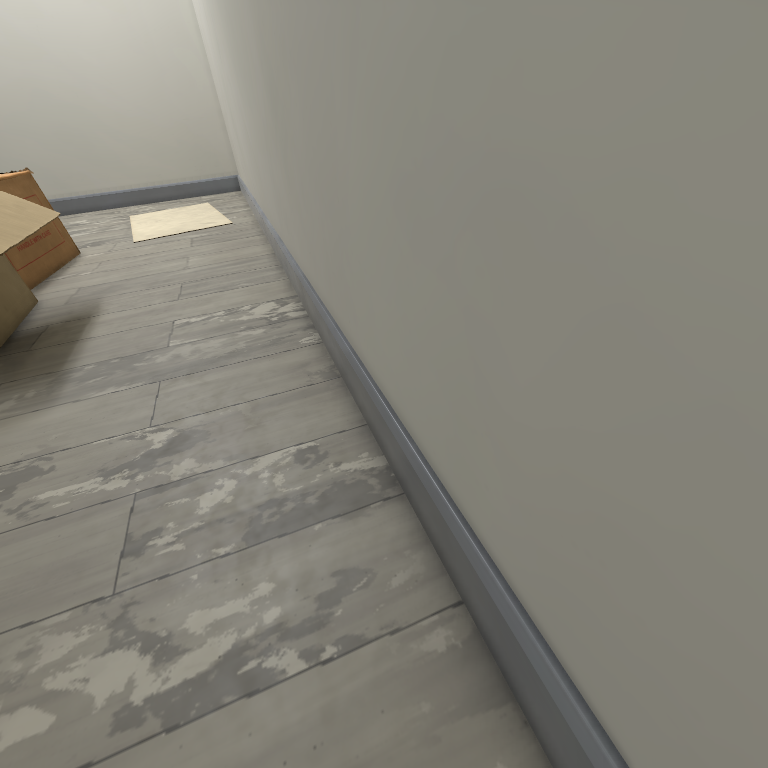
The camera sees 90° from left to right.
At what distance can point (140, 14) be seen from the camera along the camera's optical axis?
2122mm

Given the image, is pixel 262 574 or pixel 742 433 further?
pixel 262 574

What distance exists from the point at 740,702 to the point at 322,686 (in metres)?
0.321

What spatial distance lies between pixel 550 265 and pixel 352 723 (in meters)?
0.392

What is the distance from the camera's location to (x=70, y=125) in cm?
225.3

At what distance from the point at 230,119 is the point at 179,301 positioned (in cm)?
135.0

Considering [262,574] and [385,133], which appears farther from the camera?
[262,574]

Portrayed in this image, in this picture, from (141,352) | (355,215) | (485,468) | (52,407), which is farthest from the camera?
(141,352)

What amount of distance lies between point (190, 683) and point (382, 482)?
0.289 meters

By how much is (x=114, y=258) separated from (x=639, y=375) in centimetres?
191.9

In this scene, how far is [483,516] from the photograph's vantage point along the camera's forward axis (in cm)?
32.2

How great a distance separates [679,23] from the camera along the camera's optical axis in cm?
10.4

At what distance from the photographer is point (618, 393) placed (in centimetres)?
15.7

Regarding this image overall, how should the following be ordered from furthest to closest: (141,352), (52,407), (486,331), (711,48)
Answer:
1. (141,352)
2. (52,407)
3. (486,331)
4. (711,48)

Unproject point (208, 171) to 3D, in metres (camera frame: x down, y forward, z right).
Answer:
(-1.464, 2.613, -1.209)

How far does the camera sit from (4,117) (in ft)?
7.025

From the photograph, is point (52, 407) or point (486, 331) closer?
point (486, 331)

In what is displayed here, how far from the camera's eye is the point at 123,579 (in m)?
0.446

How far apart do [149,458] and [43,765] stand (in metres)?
0.360

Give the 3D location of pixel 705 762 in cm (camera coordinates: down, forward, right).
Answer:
(16.8, 16.8, 14.3)

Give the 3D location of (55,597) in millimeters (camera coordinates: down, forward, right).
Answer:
(245, 435, -376)

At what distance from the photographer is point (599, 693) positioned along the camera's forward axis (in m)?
0.232

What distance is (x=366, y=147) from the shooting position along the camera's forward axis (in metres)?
0.339
